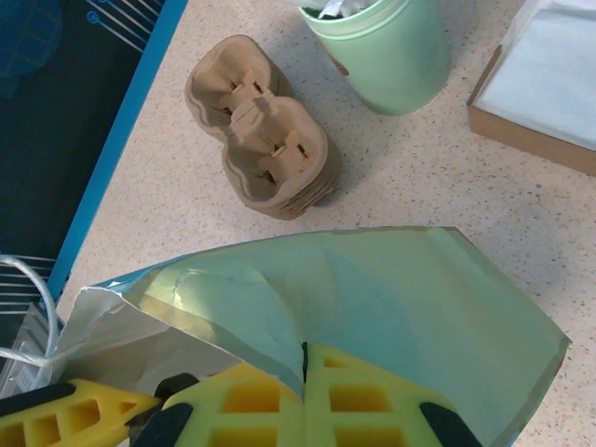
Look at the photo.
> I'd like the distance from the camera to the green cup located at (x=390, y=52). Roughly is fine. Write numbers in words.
Thirty centimetres
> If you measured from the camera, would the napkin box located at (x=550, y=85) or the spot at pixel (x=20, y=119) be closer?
The napkin box located at (x=550, y=85)
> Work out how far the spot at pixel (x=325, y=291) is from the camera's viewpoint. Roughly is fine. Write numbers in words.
Twelve centimetres
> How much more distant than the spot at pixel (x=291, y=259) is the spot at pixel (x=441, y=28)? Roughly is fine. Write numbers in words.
Twenty-two centimetres
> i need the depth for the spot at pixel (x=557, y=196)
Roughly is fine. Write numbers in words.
Thirty-one centimetres
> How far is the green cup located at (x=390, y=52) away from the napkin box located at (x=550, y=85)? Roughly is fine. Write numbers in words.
Thirteen centimetres
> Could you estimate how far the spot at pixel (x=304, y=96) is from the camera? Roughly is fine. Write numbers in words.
Forty-seven centimetres
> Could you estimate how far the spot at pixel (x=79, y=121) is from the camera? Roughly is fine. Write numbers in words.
Sixty-four centimetres
